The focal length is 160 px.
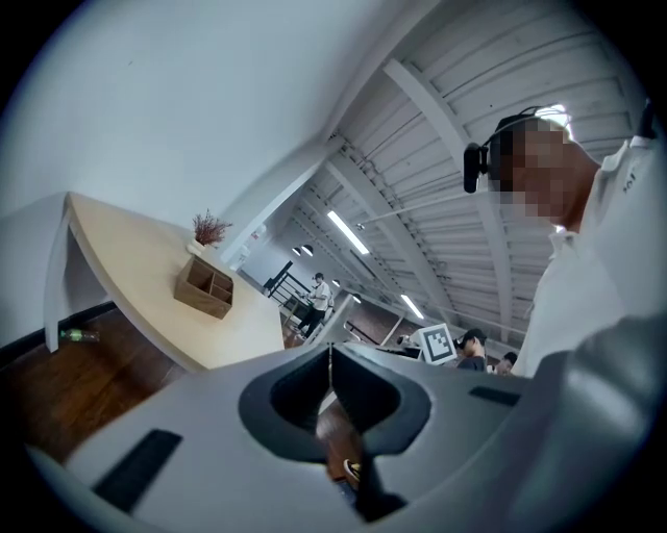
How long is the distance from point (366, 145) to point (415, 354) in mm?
2195

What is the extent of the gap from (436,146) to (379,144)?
64.3 cm

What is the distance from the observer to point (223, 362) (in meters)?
0.308

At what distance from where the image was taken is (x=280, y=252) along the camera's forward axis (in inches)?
133.70

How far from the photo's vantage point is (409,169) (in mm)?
1547

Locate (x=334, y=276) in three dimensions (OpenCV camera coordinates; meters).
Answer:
(0.045, 0.237, 3.648)

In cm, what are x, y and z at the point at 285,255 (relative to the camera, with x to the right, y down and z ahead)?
(-105.2, -24.1, 342.4)

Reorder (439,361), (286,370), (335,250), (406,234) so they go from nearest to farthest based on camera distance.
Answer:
1. (286,370)
2. (439,361)
3. (406,234)
4. (335,250)

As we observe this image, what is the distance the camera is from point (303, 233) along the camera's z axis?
356.1cm

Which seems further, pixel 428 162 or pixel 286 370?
pixel 428 162

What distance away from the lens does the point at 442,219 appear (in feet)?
5.644

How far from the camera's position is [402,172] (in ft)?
5.355

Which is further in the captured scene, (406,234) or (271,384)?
(406,234)

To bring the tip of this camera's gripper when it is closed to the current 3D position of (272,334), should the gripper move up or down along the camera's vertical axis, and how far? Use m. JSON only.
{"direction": "down", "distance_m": 0.267}

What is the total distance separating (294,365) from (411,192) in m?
2.210

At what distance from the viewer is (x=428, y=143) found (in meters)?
1.176

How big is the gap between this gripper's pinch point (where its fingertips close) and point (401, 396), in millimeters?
65

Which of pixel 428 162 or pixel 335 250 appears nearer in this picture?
pixel 428 162

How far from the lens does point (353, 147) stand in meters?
1.758

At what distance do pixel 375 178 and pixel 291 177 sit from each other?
3.830ft

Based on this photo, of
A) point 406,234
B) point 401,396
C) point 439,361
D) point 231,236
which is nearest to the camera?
point 401,396

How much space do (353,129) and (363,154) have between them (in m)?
0.340

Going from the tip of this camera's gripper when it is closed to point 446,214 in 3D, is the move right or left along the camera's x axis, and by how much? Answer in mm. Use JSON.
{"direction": "right", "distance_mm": 1406}

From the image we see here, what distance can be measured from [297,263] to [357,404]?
3.517 meters

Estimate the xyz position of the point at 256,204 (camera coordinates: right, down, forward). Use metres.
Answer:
(-0.707, -0.584, 1.341)

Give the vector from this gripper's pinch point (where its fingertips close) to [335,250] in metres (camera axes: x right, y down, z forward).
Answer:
(0.061, -0.423, 3.489)

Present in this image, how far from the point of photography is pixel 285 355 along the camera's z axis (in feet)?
0.277
